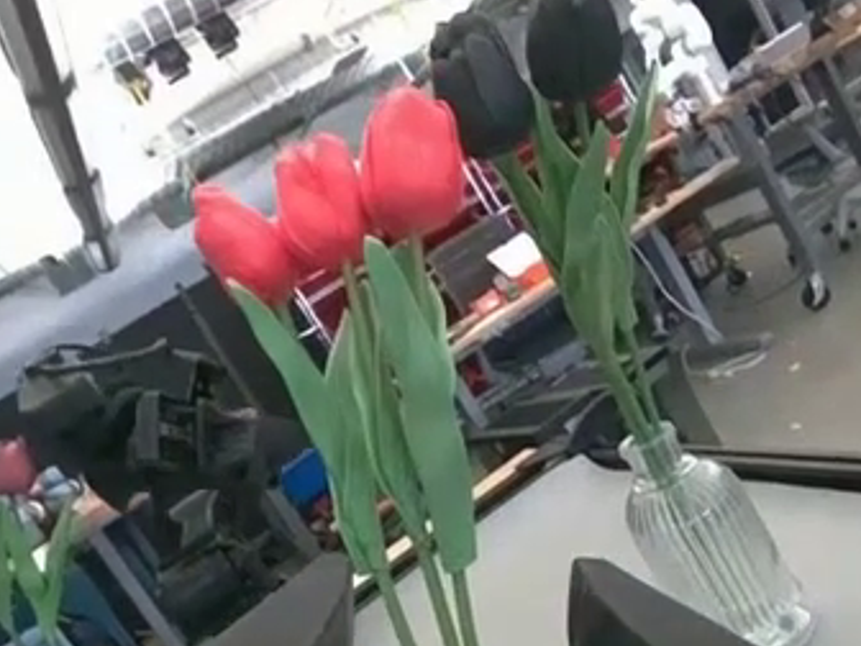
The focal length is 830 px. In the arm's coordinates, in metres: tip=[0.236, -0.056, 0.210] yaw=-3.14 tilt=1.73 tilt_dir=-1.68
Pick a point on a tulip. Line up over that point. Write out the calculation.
Tulip: at (477, 83)
Where the gripper would land: below the picture
Offset right in the picture ≈ 0.086 m
Offset up in the picture ≈ 0.227 m
Picture right, in the arm's axes = (cos(yaw), sin(yaw)) = (cos(-3.14), sin(-3.14)) = (-1.000, -0.002)
Picture up, in the arm's axes = (-sin(yaw), cos(yaw)) = (0.002, -1.000)
Move = offset right * picture right + offset up * picture up = 0.086 * (-1.000, -0.002) + 0.227 * (0.002, -1.000) = (-0.086, -0.227) m
Target = tip + move = (0.236, -0.056) + (-0.086, -0.227) = (0.150, -0.283) m
Length of the move = sqrt((-0.086)^2 + (-0.227)^2) = 0.243 m
Lined up before the move (within 0.02 m)? 0.243 >= 0.02, so no
